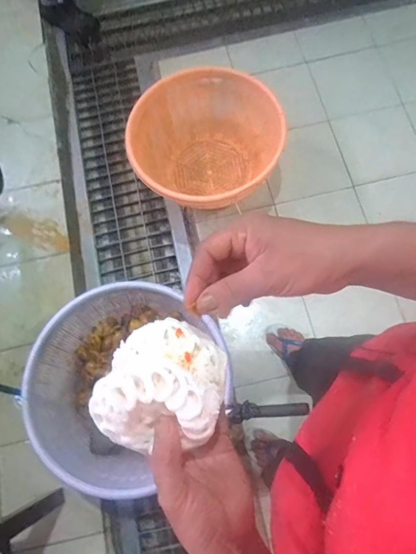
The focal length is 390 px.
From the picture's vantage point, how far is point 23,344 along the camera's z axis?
4.390 ft

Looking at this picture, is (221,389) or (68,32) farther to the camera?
(68,32)

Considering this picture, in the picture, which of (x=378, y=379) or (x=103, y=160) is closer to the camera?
(x=378, y=379)

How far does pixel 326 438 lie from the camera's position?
44.1 centimetres

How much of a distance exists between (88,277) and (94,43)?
3.657 ft

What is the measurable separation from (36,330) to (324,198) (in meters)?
1.138

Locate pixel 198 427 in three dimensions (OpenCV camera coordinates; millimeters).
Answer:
(-8, 121, 314)

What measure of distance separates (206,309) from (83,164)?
55.89 inches

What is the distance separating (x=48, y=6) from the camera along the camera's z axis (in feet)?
5.291

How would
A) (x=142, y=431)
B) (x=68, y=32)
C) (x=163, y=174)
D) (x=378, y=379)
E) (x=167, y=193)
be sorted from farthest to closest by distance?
(x=68, y=32)
(x=163, y=174)
(x=167, y=193)
(x=378, y=379)
(x=142, y=431)

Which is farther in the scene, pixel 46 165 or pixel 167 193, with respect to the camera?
pixel 46 165

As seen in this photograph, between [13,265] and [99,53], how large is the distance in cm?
104.9

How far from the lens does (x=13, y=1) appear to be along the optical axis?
1778 mm

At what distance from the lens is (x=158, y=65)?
5.477 ft

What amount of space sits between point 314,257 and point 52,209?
1397mm

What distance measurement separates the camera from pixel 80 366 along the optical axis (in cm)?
110.9

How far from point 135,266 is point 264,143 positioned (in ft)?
2.173

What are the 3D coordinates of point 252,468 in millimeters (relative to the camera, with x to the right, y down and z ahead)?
(133, 571, 1168)

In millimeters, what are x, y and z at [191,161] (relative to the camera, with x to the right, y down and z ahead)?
(-65, -451, 1519)

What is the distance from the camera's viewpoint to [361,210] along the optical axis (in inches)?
56.60

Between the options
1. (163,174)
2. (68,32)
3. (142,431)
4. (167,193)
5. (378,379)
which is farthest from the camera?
(68,32)

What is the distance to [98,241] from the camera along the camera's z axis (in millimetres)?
1495

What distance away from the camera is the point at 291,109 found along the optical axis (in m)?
1.570
